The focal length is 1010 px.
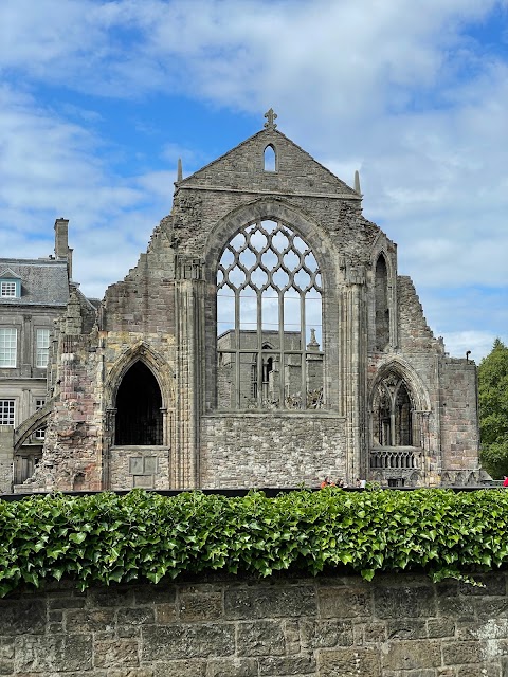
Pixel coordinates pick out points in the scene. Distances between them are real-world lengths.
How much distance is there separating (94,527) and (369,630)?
2.82 metres

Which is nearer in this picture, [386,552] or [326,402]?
[386,552]

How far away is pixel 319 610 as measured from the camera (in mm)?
9469

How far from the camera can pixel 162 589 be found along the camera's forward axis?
30.0 feet

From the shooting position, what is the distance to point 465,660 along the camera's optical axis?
384 inches

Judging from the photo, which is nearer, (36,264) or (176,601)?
(176,601)

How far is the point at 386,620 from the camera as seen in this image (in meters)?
9.63

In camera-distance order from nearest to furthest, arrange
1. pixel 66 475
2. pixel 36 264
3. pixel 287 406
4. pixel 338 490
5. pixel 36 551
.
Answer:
pixel 36 551 → pixel 338 490 → pixel 66 475 → pixel 287 406 → pixel 36 264

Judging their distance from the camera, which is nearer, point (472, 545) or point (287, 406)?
point (472, 545)

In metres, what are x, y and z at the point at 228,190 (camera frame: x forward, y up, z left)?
(30.31, 4.44, 0.78)

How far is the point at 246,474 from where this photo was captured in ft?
95.2

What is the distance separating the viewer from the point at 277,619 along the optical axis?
9344 millimetres

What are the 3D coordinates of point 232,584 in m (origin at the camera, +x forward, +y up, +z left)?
(9.28, -2.26, 0.20)

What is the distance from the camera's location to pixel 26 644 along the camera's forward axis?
877 cm

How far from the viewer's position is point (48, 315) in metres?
46.1

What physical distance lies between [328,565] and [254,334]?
115 feet

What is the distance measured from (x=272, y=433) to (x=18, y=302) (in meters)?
20.5

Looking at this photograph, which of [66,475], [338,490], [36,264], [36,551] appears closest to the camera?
[36,551]

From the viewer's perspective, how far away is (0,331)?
45688 millimetres

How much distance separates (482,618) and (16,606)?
14.7ft

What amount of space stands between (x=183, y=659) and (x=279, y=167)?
23.4m

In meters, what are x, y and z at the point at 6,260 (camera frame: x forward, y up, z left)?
(47.59, 3.67, 11.66)

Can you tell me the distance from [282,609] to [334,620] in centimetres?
53
